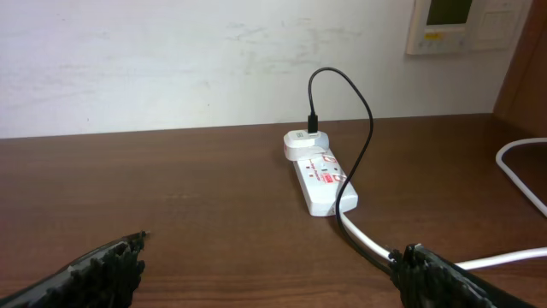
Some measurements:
What's the depth of the socket at (320, 179) in this frame?

38.6 cm

How much further from the lens than the surface at (39, 245) is the control panel at (449, 20)?

20.1 cm

